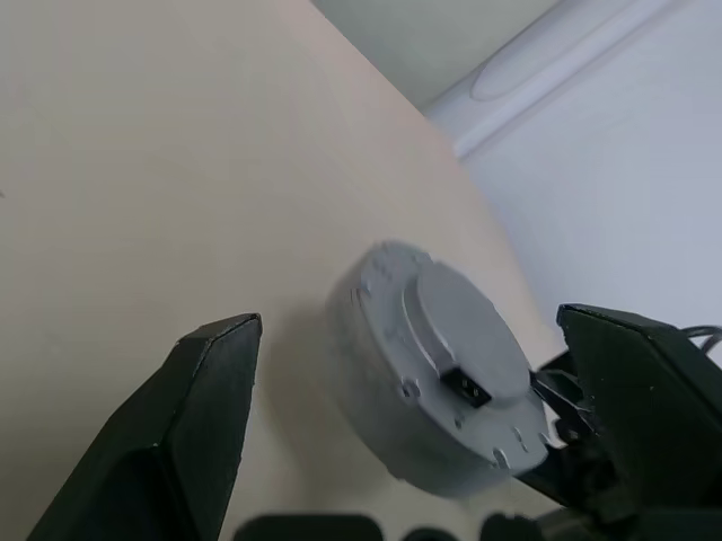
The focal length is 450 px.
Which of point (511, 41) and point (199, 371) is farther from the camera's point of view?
point (511, 41)

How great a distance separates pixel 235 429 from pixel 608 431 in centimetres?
7.2

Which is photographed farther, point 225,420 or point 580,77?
point 580,77

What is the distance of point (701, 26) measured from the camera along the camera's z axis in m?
0.851

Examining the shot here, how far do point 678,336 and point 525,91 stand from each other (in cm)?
107.0

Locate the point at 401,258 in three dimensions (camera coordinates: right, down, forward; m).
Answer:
(0.014, -0.006, 0.159)

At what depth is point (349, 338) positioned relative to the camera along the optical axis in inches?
5.15

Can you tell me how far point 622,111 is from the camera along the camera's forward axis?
0.900 metres

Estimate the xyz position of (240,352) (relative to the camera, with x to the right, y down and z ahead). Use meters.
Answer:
(-0.025, 0.016, 0.093)

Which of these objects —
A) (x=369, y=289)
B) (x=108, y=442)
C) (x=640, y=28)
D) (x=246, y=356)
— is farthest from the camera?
(x=640, y=28)

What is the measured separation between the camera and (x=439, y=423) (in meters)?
0.119

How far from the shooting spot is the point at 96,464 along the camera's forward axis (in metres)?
0.058

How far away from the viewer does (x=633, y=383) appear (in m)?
0.077

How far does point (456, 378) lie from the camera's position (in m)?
0.132

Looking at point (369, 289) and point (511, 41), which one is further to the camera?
point (511, 41)

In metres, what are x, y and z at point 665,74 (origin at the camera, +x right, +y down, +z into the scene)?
(0.601, -0.398, 0.870)

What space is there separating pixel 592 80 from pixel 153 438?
1.109 metres

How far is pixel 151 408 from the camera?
2.53 inches

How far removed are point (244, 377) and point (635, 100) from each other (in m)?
1.052

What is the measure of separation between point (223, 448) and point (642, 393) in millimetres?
73

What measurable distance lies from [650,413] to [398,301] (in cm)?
7.4

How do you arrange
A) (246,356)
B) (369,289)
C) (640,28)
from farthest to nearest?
(640,28) > (369,289) > (246,356)

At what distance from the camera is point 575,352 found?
100 mm
